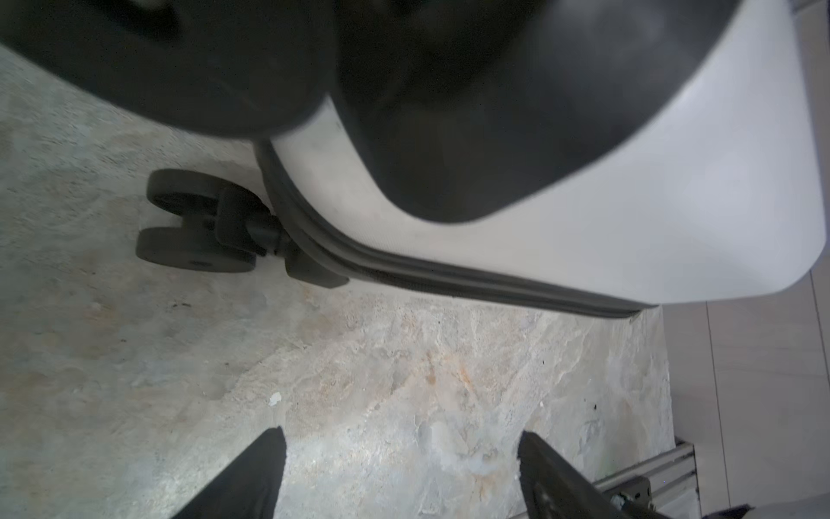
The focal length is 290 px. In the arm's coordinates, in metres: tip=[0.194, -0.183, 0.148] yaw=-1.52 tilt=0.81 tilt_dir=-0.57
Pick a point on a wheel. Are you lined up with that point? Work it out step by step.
Wheel: at (198, 225)
Going straight down, the gripper lands at: (297, 378)
Offset right in the image ≈ -0.066 m
Offset up in the image ≈ 0.085 m
Image right, in the arm's axes = (cos(yaw), sin(yaw)) = (cos(-1.52), sin(-1.52)) = (0.051, -0.999)
Image up, in the arm's axes = (-sin(yaw), cos(yaw)) = (0.999, 0.051)
Move = offset right * image right + offset up * image up = -0.066 * (0.051, -0.999) + 0.085 * (0.999, 0.051) = (0.082, 0.070) m
Goal = tip + move = (0.194, -0.183) + (0.082, 0.070) = (0.276, -0.113) m
Distance to move = sqrt(0.082^2 + 0.070^2) = 0.108 m
Lined up (within 0.02 m)? 0.108 >= 0.02, so no
